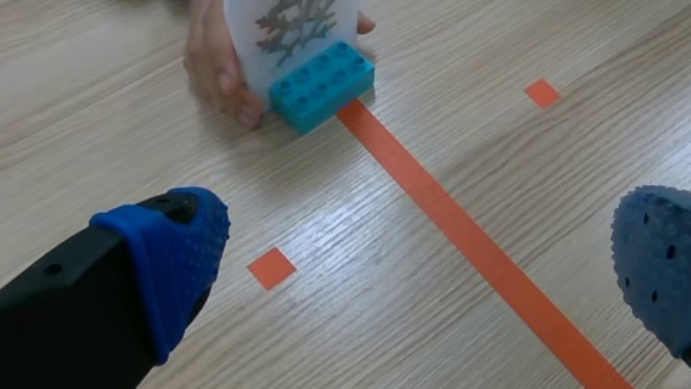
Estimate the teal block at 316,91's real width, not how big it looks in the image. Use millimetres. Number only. 37
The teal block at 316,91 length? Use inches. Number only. 2.6
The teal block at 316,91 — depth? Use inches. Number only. 14.0
